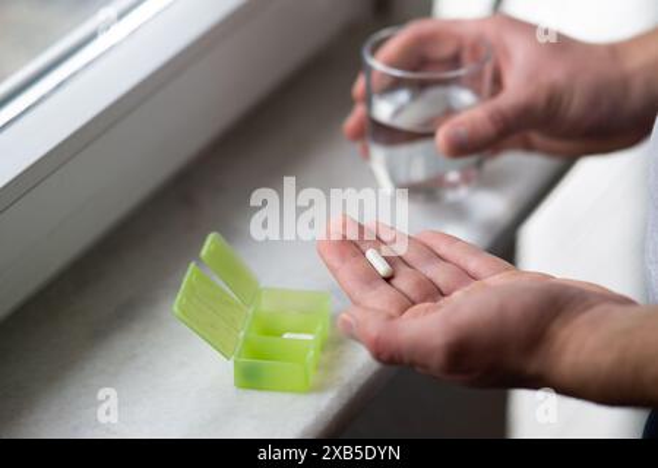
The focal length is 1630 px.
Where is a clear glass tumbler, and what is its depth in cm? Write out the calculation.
Position in the image: (423, 113)
Opposite edges: (411, 192), (433, 44)
Size in pixels = √((433 − 411)² + (192 − 44)²) = 150 px
True size ≈ 8.0 cm
Distance from the camera = focal length × true size ÷ size in pixels = 1630 × 8.0 ÷ 150 = 86.9 cm
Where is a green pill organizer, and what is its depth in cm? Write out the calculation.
Position in the image: (253, 321)
Opposite edges: (189, 268), (315, 370)
Size in pixels = √((315 − 189)² + (370 − 268)²) = 162 px
True size ≈ 7.6 cm
Distance from the camera = focal length × true size ÷ size in pixels = 1630 × 7.6 ÷ 162 = 76.5 cm
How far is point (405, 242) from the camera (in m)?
0.776
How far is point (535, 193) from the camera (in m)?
0.901
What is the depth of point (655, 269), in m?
0.736
